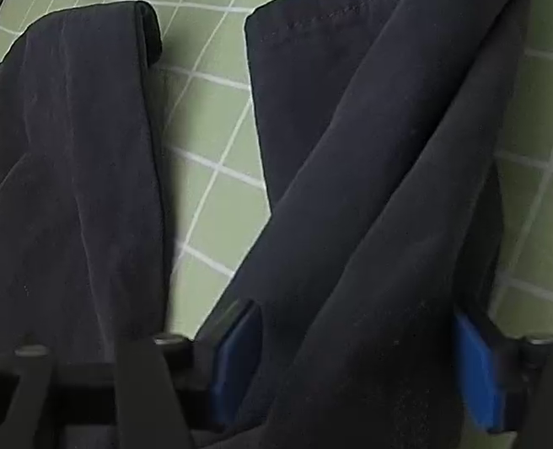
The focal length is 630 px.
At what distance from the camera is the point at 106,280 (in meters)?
0.28

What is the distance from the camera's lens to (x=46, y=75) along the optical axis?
1.224 ft

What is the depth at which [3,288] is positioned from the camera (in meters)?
0.32

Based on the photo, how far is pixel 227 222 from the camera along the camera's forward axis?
10.41 inches

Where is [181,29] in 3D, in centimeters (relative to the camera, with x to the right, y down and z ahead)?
(-5.4, -10.5, 33.0)

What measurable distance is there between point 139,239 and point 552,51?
0.19 metres

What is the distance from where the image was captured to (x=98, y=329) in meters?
0.28

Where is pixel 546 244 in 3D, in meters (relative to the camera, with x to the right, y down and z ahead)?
(0.080, 0.007, 0.175)

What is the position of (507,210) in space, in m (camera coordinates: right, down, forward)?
(0.072, -0.004, 0.187)

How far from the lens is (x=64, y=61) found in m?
0.34

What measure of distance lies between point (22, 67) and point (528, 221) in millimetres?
350

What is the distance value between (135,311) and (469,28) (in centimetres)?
18.6

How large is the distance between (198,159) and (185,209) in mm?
24

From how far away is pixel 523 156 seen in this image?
0.19 m

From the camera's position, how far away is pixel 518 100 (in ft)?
0.63

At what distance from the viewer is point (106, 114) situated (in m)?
0.30
